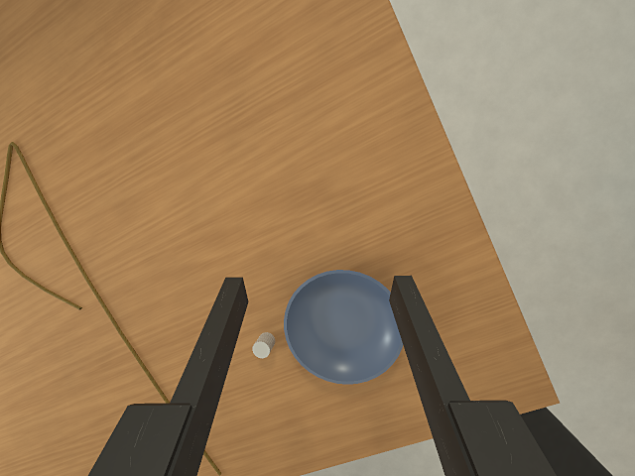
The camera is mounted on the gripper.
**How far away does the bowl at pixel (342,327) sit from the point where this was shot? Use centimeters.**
25.3 cm

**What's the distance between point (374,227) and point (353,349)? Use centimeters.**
12.6 cm

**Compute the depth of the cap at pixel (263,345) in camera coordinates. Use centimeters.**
25.1 cm

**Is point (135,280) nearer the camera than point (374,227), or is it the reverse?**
point (374,227)

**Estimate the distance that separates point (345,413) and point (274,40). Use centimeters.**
38.1 cm

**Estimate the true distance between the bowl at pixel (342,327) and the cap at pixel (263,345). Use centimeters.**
8.2 cm

